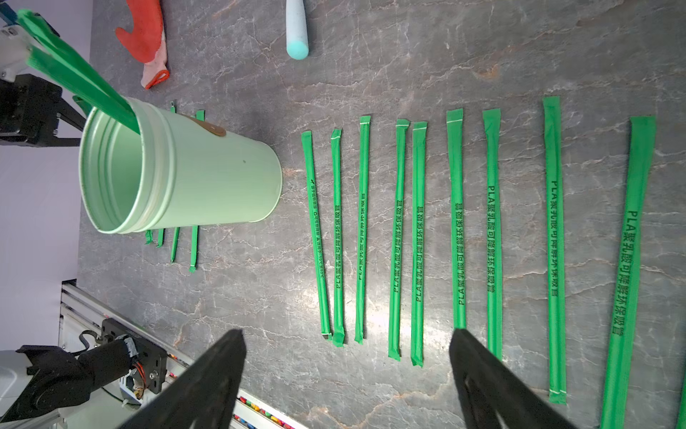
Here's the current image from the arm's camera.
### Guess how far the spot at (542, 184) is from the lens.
Roughly 0.207 m

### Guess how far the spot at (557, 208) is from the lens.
Roughly 0.200 m

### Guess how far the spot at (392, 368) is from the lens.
Roughly 0.258 m

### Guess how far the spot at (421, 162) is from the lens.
Roughly 0.244 m

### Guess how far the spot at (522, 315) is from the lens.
Roughly 0.212 m

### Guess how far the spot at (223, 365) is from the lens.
Roughly 0.083 m

